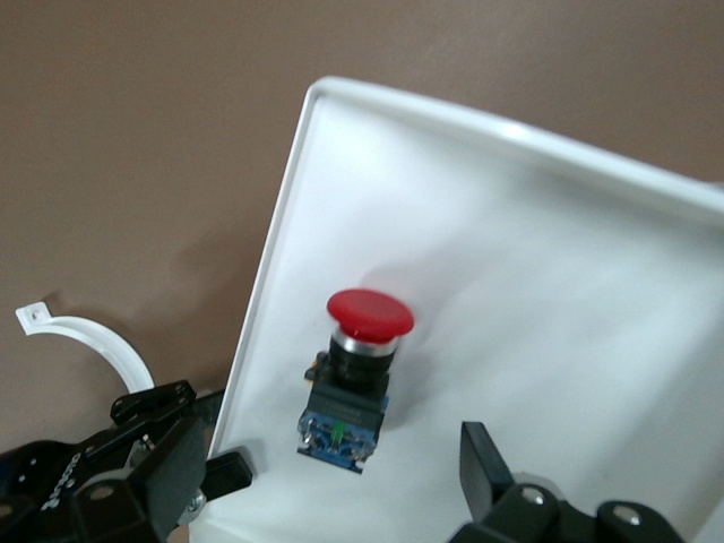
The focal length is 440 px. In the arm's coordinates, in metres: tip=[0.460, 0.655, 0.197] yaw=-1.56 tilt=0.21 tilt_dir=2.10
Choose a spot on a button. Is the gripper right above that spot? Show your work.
Button: at (355, 379)
Going straight down, the gripper lands at: (357, 382)
Offset right in the image: about 0.000 m
Offset up in the image: about 0.001 m
Image right, in the arm's axes = (cos(yaw), sin(yaw)) = (cos(-1.56), sin(-1.56)) = (0.011, -1.000)
Image up, in the arm's axes = (-sin(yaw), cos(yaw)) = (1.000, 0.011)
Move = offset right * image right + offset up * image up = 0.000 * (0.011, -1.000) + 0.001 * (1.000, 0.011) = (0.001, 0.000) m
Goal = tip + move = (0.460, 0.655) + (0.001, 0.000) = (0.461, 0.655) m
Distance to move = sqrt(0.001^2 + 0.000^2) = 0.001 m
Lined up (within 0.02 m)? 0.001 < 0.02, so yes
